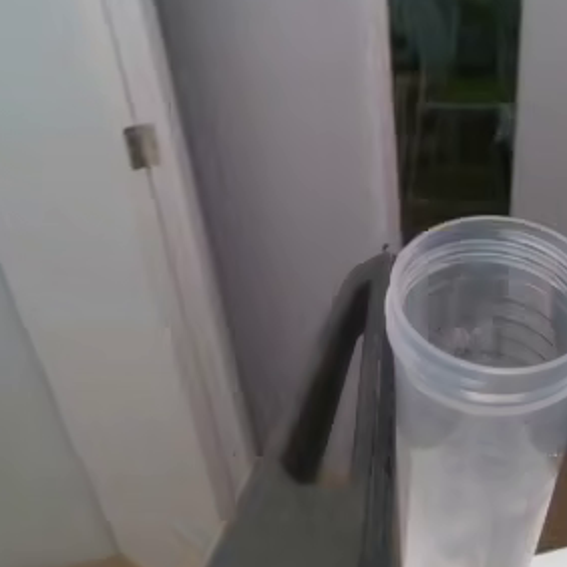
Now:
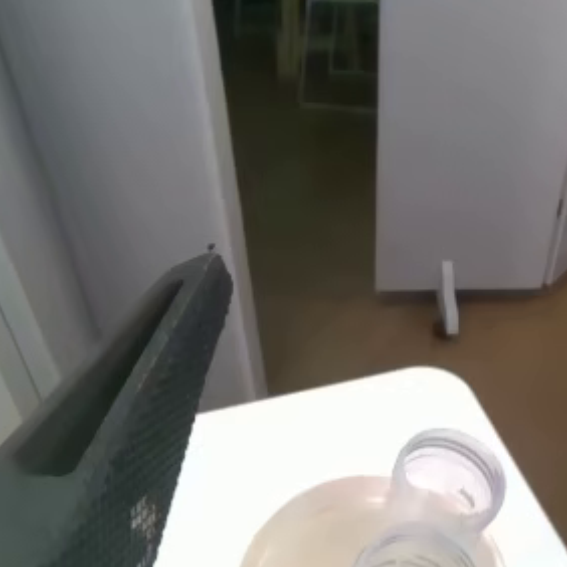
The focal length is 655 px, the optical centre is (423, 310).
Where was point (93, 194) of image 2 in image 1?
[275, 318]
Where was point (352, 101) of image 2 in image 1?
[457, 196]
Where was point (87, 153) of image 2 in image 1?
[275, 286]
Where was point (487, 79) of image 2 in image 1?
out of view
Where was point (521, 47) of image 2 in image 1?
out of view
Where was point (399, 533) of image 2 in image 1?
out of view
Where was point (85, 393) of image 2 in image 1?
on the gripper
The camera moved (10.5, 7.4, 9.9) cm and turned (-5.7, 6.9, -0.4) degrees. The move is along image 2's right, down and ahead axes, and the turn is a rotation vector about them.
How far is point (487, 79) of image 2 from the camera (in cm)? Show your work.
Match in image 1: out of view, so can't triangulate
Estimated depth: about 120.7 cm
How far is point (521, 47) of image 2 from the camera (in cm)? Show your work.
Match in image 1: out of view, so can't triangulate
Estimated depth: about 117.2 cm
